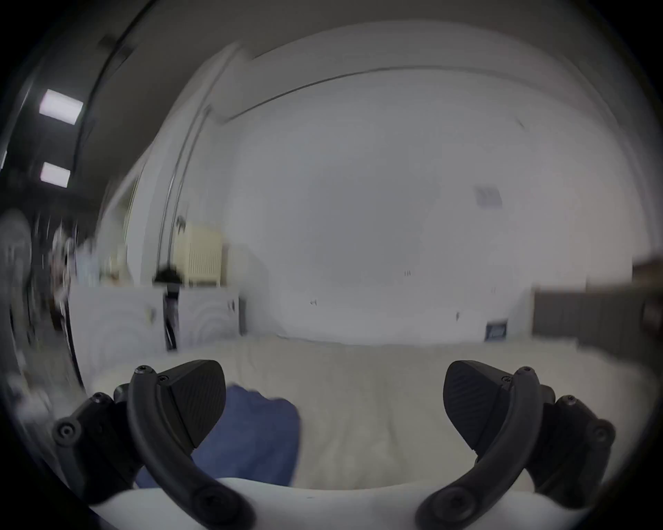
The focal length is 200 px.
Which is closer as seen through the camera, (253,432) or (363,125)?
(253,432)

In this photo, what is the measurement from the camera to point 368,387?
1.944 feet

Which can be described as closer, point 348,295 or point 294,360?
point 294,360

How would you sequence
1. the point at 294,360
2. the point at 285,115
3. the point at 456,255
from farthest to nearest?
the point at 285,115, the point at 456,255, the point at 294,360

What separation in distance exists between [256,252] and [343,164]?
998 millimetres

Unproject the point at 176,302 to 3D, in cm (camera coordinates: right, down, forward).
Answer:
(-90.0, 21.4, 89.9)

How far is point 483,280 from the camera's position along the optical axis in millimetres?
1062

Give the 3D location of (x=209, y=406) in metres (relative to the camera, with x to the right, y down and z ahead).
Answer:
(-0.054, 0.063, 0.061)

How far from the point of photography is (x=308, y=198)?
4.789ft

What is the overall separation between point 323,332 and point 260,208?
113.9cm

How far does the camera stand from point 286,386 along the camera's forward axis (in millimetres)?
568

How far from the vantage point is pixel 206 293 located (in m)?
1.137

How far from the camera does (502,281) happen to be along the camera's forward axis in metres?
1.016

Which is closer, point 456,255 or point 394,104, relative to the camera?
point 456,255

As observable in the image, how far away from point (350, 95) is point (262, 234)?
1.620 metres

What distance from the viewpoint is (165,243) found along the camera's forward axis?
1475 millimetres

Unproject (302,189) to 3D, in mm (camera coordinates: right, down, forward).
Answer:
(-236, -607, 1485)

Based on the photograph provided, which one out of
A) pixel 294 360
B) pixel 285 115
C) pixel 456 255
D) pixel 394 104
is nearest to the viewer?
pixel 294 360

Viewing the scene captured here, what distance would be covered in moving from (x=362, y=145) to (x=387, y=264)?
96.8 cm

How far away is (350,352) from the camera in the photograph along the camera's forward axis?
0.972m

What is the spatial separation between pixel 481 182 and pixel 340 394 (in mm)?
1605

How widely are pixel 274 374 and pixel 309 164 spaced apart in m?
1.506

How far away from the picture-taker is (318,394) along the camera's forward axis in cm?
53.5
